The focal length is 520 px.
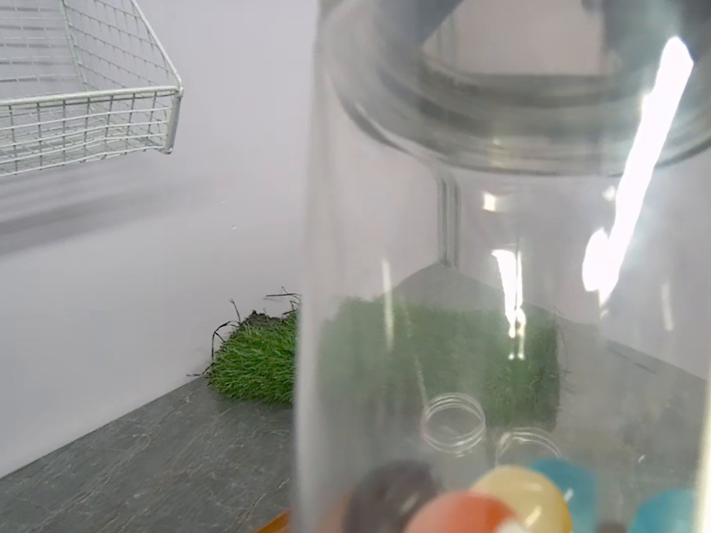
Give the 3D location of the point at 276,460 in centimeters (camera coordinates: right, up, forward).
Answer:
(-7.0, -17.5, 52.3)

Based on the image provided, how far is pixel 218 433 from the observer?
0.57 metres

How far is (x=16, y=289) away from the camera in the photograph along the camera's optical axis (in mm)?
566

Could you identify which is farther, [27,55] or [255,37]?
[255,37]

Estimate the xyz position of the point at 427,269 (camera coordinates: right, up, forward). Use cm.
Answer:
(1.7, -0.1, 12.5)

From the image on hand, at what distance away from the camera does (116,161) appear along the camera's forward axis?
0.59 m

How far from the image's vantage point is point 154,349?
0.65 metres

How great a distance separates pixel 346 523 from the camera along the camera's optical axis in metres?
0.07

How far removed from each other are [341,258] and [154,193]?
1.680ft

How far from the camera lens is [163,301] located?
2.114 ft

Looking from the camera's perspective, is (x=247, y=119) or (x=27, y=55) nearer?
(x=27, y=55)

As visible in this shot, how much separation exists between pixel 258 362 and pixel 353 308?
0.47 m

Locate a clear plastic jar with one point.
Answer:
(539, 275)

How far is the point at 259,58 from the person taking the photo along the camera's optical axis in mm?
645

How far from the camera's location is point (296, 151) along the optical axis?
0.70 m

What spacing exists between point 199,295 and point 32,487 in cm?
22.2

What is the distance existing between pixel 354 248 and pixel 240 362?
1.565 ft
